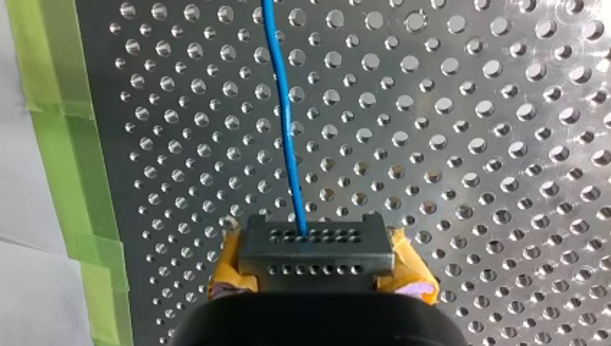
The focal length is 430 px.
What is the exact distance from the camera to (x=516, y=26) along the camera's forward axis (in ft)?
0.68

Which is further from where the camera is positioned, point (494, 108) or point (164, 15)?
point (164, 15)

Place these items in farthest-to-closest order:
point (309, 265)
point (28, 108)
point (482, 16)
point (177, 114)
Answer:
point (28, 108), point (177, 114), point (482, 16), point (309, 265)

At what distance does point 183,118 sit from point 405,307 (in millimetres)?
220

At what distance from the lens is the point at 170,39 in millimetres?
249

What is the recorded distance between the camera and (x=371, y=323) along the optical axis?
0.252 ft

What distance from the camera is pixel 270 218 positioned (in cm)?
28.4

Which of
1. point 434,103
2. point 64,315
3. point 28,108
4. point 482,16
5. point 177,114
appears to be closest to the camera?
point 482,16

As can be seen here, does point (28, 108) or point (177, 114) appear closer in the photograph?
point (177, 114)

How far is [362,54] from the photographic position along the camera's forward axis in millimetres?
228

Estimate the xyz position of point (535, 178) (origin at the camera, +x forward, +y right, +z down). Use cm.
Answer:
(23.3, 12.2, -0.4)

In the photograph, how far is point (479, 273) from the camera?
264 millimetres

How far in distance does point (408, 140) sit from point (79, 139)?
0.22 meters

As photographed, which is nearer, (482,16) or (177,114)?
(482,16)

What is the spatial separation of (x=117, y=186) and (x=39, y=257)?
0.11m

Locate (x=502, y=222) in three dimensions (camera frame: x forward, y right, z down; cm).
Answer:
(24.8, 11.1, 2.1)

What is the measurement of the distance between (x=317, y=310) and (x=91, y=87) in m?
0.25

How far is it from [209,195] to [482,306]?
0.19m

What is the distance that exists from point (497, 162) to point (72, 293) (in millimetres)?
339

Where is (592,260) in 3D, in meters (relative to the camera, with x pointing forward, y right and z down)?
(0.244, 0.160, 0.042)

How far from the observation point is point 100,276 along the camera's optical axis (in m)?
0.34

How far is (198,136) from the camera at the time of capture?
0.889 feet

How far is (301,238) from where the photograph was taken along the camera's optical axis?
0.12 meters
